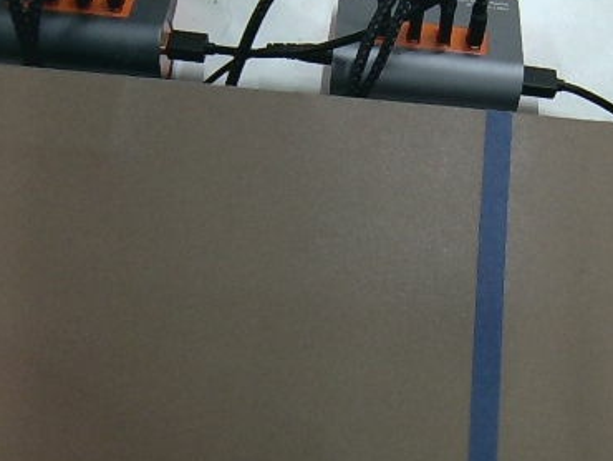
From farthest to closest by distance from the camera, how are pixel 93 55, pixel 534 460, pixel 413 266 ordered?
pixel 93 55 → pixel 413 266 → pixel 534 460

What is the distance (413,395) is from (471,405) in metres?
0.020

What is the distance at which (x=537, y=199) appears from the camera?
0.910 ft

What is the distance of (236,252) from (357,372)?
59mm

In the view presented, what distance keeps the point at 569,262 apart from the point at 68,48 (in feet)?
0.832

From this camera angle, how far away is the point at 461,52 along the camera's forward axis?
37.7 centimetres

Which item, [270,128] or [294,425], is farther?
[270,128]

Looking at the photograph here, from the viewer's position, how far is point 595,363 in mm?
258

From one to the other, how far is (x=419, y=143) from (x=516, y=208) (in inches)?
1.68

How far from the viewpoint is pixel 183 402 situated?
0.254m

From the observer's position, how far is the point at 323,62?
0.383 m

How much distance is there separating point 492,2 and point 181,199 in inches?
8.38

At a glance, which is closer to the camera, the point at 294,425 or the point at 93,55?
the point at 294,425

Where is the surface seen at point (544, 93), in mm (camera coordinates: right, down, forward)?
(119, -68, 381)

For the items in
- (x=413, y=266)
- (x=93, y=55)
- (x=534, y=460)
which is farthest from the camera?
(x=93, y=55)

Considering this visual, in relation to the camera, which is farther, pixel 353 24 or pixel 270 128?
pixel 353 24

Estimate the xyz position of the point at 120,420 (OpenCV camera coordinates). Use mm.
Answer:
(-61, 62, 252)

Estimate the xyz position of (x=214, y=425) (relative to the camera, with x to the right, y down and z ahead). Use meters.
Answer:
(-0.030, 0.064, 0.252)

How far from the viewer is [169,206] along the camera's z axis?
10.85 inches

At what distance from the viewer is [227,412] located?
0.830 ft

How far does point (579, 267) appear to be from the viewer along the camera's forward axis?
0.269 meters

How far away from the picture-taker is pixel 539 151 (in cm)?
28.3

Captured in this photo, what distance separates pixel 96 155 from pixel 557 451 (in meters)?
0.191
